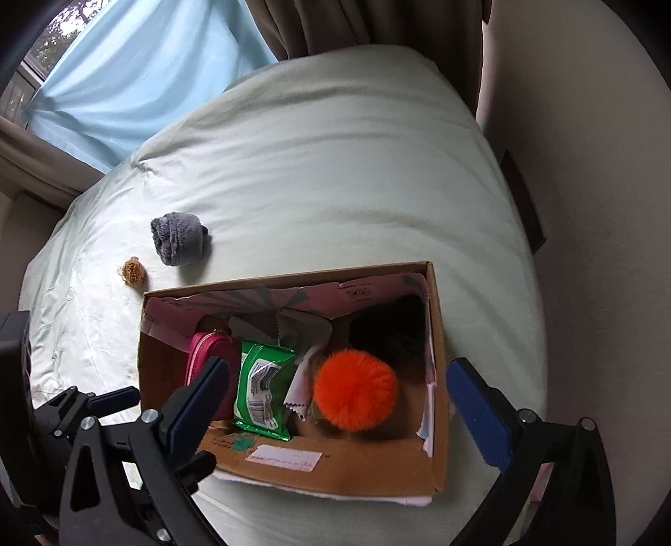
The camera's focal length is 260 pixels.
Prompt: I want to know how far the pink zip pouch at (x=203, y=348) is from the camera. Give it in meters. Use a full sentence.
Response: The camera sees the pink zip pouch at (x=203, y=348) at a depth of 0.224 meters.

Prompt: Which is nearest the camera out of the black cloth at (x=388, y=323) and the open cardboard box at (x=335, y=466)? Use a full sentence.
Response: Between the open cardboard box at (x=335, y=466) and the black cloth at (x=388, y=323), the nearer to the camera turns out to be the open cardboard box.

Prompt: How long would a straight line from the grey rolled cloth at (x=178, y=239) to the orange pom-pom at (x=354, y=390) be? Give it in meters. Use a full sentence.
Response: The segment joining the grey rolled cloth at (x=178, y=239) and the orange pom-pom at (x=354, y=390) has a length of 0.303 meters.

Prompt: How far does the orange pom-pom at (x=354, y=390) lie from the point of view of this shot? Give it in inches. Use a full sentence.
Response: From the lens, the orange pom-pom at (x=354, y=390) is about 7.5 inches away.

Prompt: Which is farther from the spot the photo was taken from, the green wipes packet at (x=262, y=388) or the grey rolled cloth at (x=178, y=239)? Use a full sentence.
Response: Out of the green wipes packet at (x=262, y=388) and the grey rolled cloth at (x=178, y=239), the one further from the camera is the grey rolled cloth.

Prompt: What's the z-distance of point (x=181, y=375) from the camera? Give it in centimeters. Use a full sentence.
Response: The depth of point (x=181, y=375) is 26.8 centimeters.

